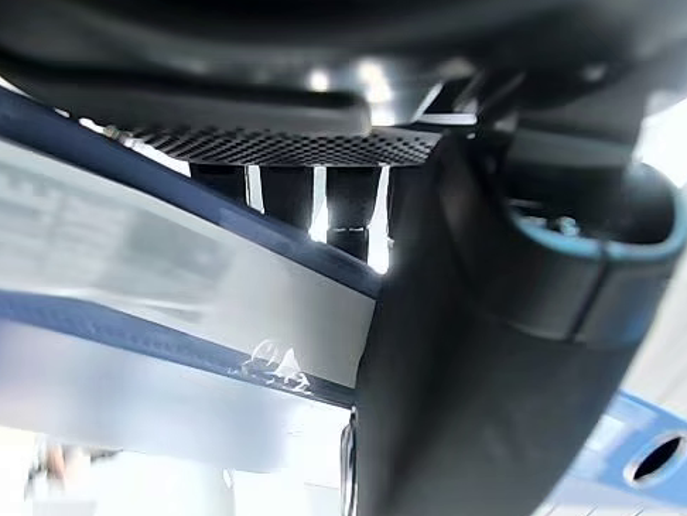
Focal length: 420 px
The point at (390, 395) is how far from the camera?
It's about 6.4 cm away.
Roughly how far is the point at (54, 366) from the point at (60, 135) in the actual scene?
About 4.8 cm, straight-line.
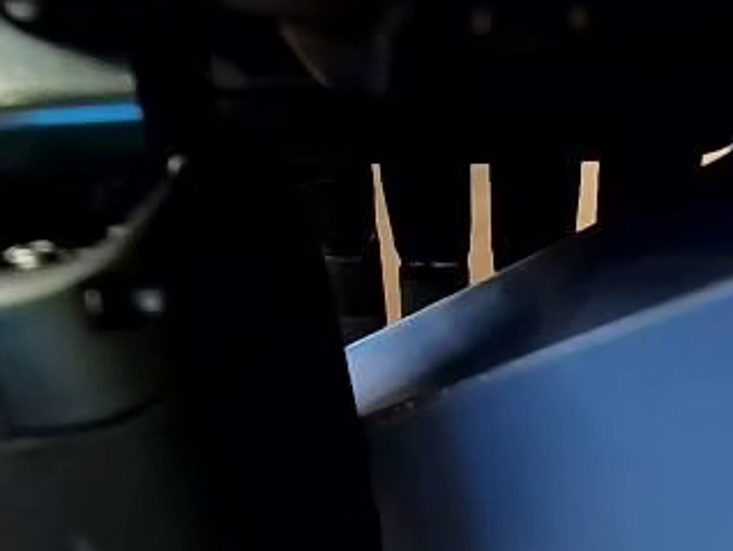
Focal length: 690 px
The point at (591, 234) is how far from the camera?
It's about 7.3 cm away.
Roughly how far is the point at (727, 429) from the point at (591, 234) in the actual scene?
About 2.8 cm, straight-line.
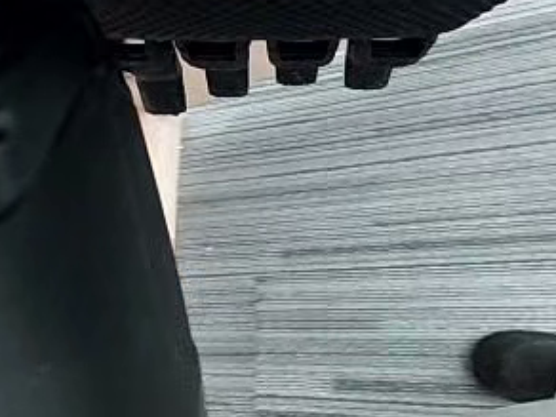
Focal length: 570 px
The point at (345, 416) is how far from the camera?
It's about 58.4 cm away.
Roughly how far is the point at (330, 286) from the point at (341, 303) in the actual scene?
About 2.2 cm, straight-line.
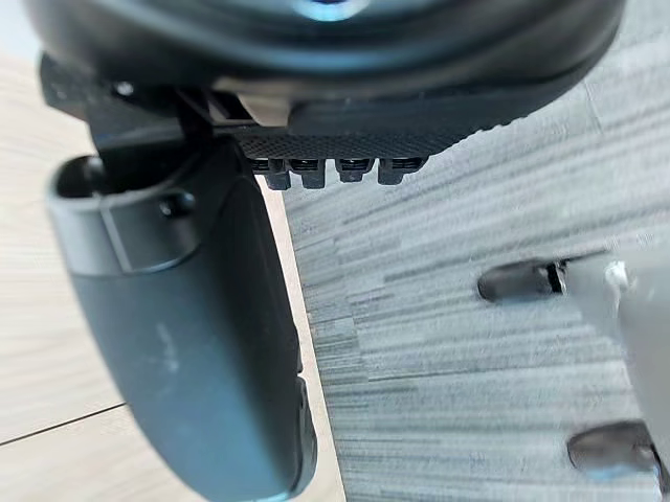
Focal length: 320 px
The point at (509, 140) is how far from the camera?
It's about 52.8 cm away.
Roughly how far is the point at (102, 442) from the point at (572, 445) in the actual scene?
About 64.7 cm, straight-line.
